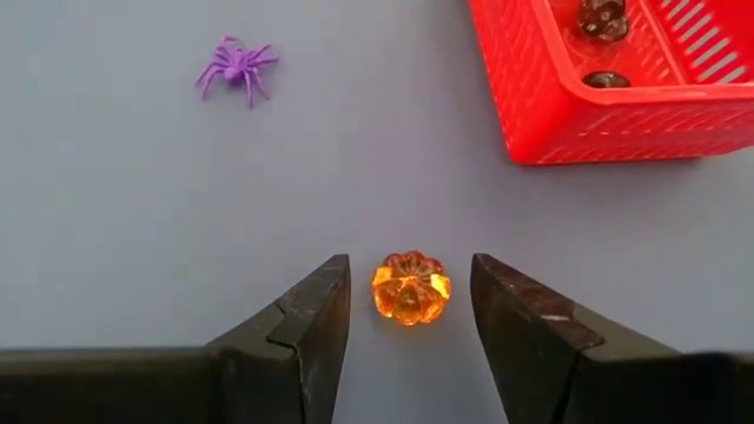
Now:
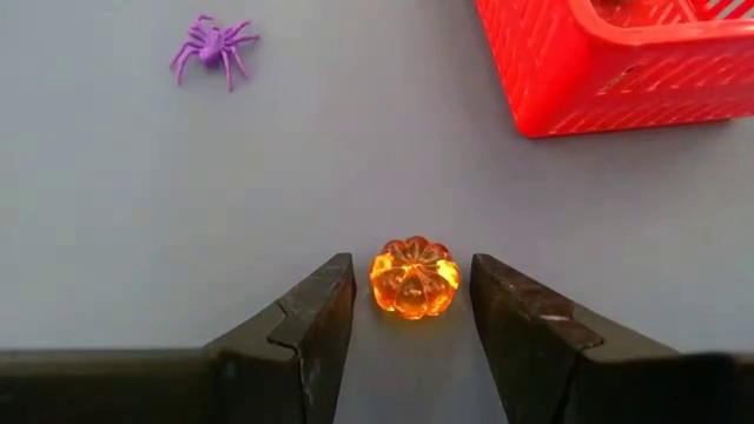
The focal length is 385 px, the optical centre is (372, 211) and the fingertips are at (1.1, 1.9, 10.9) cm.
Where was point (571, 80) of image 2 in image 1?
[556, 123]
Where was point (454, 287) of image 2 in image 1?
[445, 298]
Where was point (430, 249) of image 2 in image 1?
[425, 263]
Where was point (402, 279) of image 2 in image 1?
[400, 289]
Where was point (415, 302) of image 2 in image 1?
[410, 310]
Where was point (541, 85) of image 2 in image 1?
[531, 122]
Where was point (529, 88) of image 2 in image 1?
[521, 123]
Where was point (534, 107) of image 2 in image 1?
[524, 140]
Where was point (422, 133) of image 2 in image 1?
[424, 155]
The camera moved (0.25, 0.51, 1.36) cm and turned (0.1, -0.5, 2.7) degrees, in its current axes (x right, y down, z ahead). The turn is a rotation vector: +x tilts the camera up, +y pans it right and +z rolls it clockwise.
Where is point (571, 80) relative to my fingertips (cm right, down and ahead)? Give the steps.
In image 1: (556, 123)
Lens distortion: small
Corrected for the turn = (556, 123) rotated by (-0.1, 0.5, -2.7) degrees = (556, 115)
Parallax in y = 115 − 80 = 35 px
Pixels from centre = 115 − 211 = -96 px
Depth = (focal length × move down − pixels from centre × move ahead) / parallax = (385 × 0.51 − (-96) × 1.36) / 35 = (196.35 − (-130.56)) / 35 = 326.91 / 35 = 9.3 cm
Right of the camera = (x − centre x) × depth / focal length = (571 − 372) × 9.3 / 385 = 4.8 cm
Down from the camera = (y − centre y) × depth / focal length = (80 − 211) × 9.3 / 385 = -3.2 cm
Offset = (right, down, depth) − fingertips = (4.8, -3.2, 9.3) − (1.1, 1.9, 10.9) = (3.7, -5.1, -1.6) cm
Between the fingers? no
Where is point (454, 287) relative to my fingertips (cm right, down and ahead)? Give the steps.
In image 1: (445, 298)
Lens distortion: small
Corrected for the turn = (445, 298) rotated by (-0.1, 0.5, -2.7) degrees = (453, 295)
Parallax in y = 295 − 287 = 8 px, too small to triangulate
Depth ≈ 10.0 cm
Right of the camera = (x − centre x) × depth / focal length = (454 − 372) × 10.0 / 385 = 2.1 cm
Down from the camera = (y − centre y) × depth / focal length = (287 − 211) × 10.0 / 385 = 2.0 cm
Offset = (right, down, depth) − fingertips = (2.1, 2.0, 10.0) − (1.1, 1.9, 10.9) = (1.0, 0.1, -0.9) cm
Between the fingers? yes
